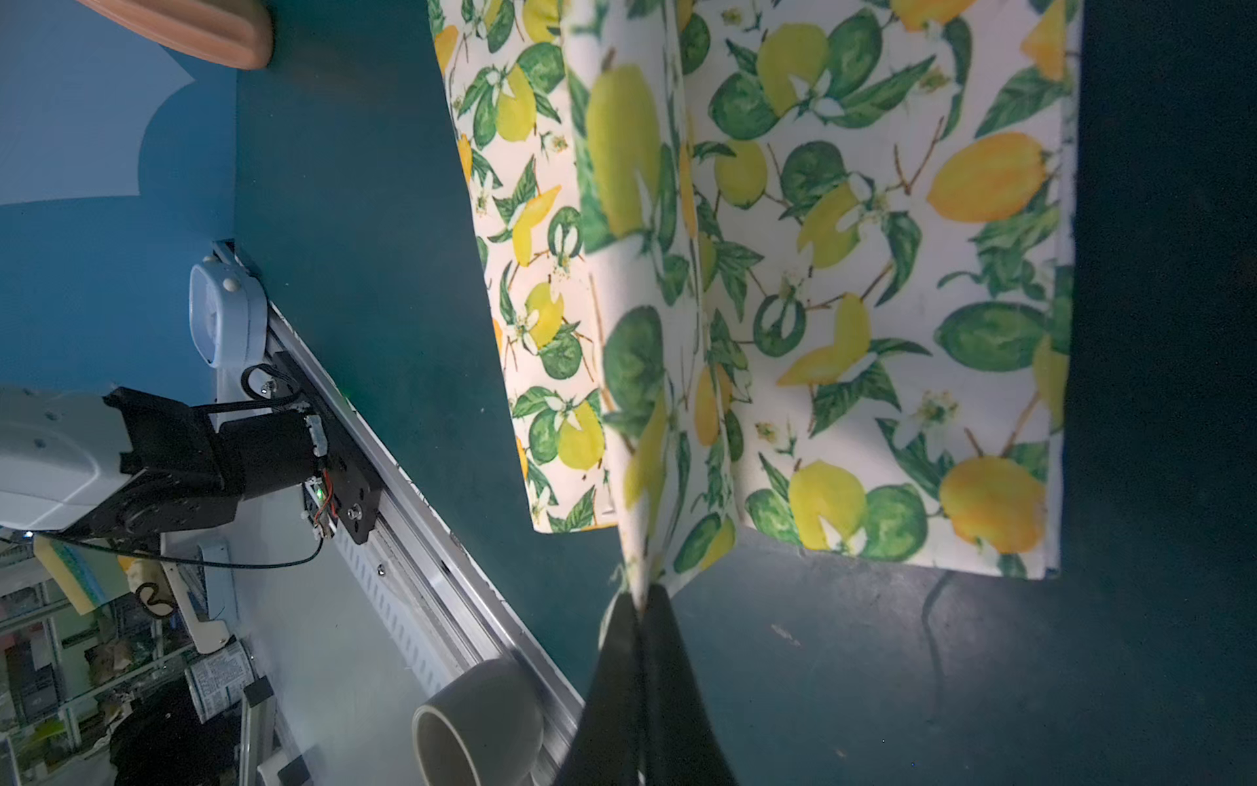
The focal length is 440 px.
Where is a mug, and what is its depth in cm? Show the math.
Position in the image: (478, 724)
Edges: (412, 722), (543, 722)
Size in the image = 543 - 412 = 131 px
Real size ≈ 7.5 cm
Distance from the camera = focal length · real size / size in the image = 440 · 7.5 / 131 = 25.2 cm
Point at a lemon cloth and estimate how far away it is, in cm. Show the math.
Position in the image: (770, 192)
Edges: (489, 299), (1070, 299)
Size in the image = 1070 - 489 = 581 px
Real size ≈ 20.9 cm
Distance from the camera = focal length · real size / size in the image = 440 · 20.9 / 581 = 15.8 cm
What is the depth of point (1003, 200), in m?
0.12
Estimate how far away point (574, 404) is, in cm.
19.9
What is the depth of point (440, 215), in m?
0.27
